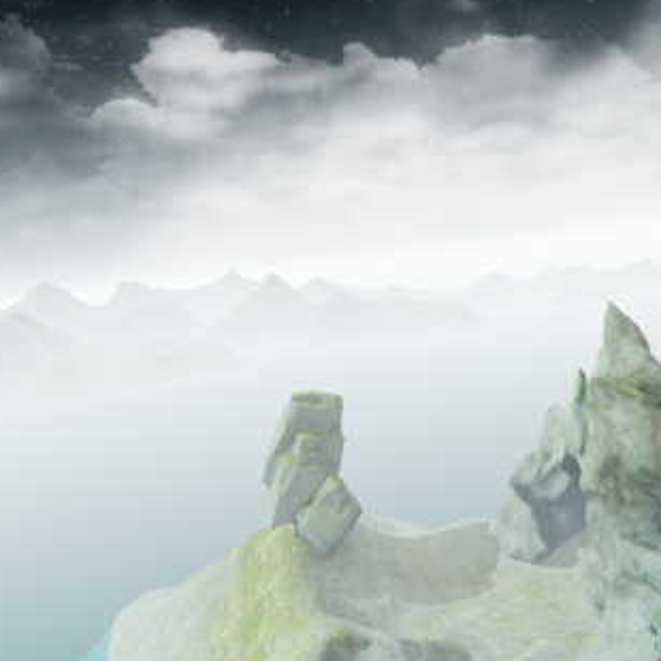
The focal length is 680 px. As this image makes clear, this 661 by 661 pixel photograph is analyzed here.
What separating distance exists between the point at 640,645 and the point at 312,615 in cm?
3141

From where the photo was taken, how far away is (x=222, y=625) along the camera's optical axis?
81748mm

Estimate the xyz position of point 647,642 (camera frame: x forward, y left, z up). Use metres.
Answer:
(58.51, -26.61, -25.17)

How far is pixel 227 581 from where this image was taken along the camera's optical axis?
85.7 m

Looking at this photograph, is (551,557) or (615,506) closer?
(615,506)

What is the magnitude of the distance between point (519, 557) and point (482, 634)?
11861 millimetres

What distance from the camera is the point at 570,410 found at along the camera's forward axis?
75.3 metres

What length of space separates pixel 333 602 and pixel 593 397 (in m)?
34.4

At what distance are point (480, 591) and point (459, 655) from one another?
14.0 meters

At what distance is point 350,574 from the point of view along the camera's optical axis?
82816mm

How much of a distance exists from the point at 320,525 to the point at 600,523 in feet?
103

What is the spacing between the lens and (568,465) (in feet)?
261

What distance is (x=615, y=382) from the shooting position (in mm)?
66361

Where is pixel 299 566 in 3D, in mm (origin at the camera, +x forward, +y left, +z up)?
(81225, 2325, -24482)

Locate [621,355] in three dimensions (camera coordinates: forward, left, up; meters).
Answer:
(67.09, -29.82, -2.29)

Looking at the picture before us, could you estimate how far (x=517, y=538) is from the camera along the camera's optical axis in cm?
8303

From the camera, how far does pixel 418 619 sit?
7895 centimetres

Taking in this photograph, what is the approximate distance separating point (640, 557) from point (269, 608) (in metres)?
37.9

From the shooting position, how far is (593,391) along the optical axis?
6671cm
